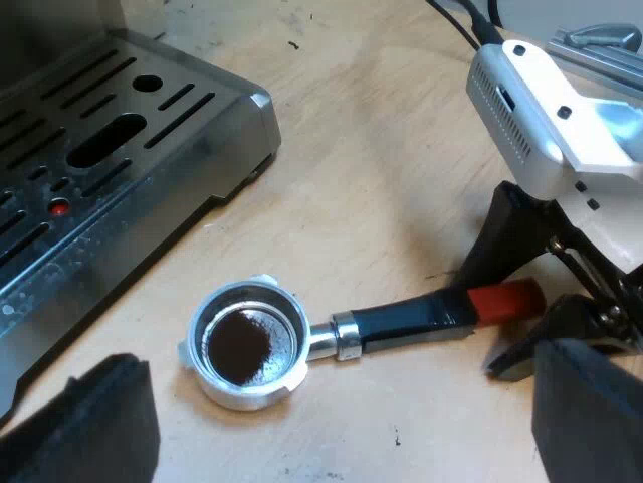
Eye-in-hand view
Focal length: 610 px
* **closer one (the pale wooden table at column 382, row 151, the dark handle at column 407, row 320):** the dark handle
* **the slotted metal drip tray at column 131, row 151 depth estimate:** 35.0 cm
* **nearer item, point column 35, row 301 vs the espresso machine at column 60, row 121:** point column 35, row 301
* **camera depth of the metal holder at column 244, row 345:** 31.5 cm
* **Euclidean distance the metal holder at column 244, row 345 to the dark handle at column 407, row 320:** 9.0 cm
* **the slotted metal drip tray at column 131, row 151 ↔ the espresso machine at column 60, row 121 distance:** 5.0 cm
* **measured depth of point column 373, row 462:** 30.4 cm
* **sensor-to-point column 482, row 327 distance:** 35.6 cm
